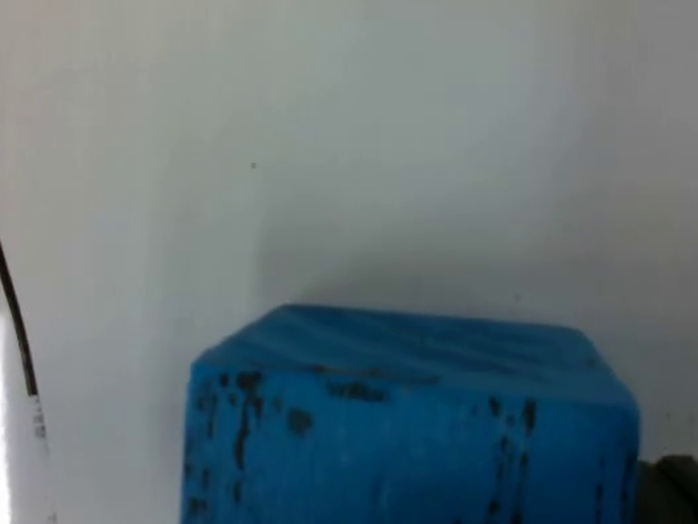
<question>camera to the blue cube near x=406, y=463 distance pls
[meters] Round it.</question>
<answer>0.09 meters.</answer>
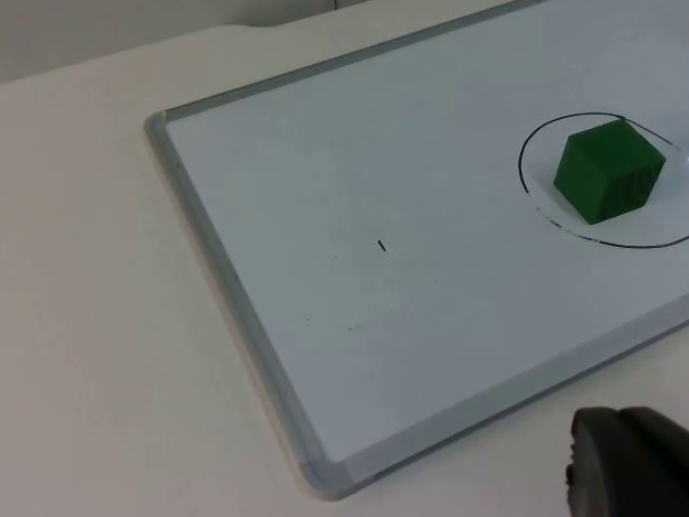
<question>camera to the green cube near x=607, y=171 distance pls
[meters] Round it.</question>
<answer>0.47 meters.</answer>
